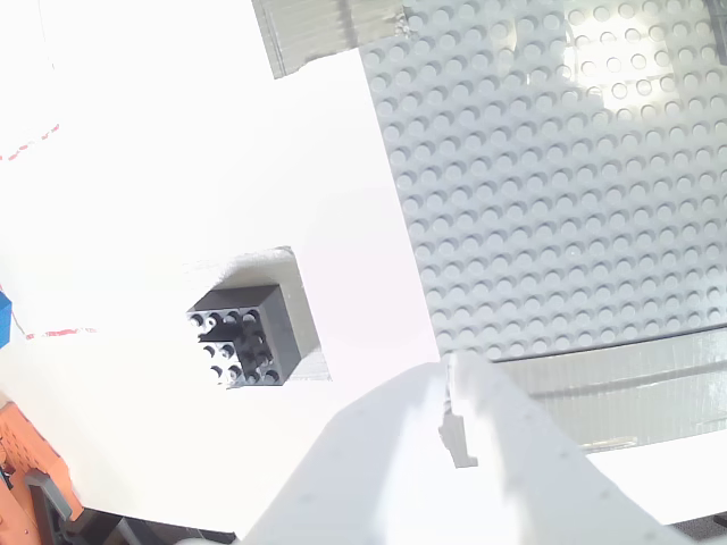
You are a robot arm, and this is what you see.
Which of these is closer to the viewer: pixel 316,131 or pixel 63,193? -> Pixel 316,131.
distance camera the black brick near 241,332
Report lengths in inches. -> Around 8.4 in.
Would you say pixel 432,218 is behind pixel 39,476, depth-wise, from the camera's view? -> No.
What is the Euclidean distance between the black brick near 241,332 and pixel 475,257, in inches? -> Around 3.4 in.
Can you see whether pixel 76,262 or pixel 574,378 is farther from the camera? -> Pixel 76,262.
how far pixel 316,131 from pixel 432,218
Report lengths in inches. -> Around 1.9 in.
